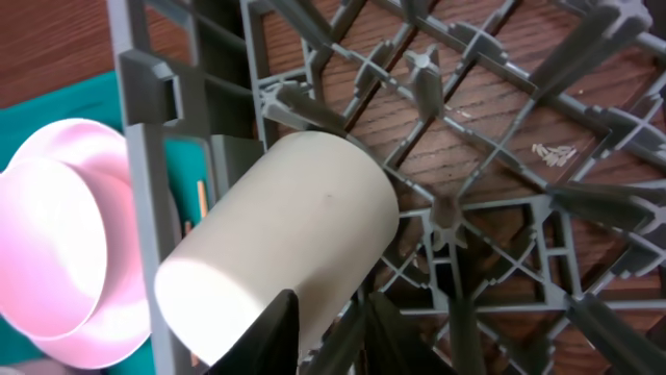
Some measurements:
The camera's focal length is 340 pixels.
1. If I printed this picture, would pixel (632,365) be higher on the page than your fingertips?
No.
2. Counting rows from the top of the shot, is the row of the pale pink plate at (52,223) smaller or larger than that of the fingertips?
Smaller.
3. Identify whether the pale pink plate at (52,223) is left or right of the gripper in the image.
Left.
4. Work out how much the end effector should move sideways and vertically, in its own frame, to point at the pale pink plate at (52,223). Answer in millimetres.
220 millimetres left, 65 millimetres down.
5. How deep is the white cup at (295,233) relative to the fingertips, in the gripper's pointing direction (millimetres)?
Roughly 25 millimetres.
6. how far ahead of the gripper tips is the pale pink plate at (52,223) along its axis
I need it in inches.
Roughly 6.1 inches.
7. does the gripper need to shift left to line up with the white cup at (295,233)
Yes.
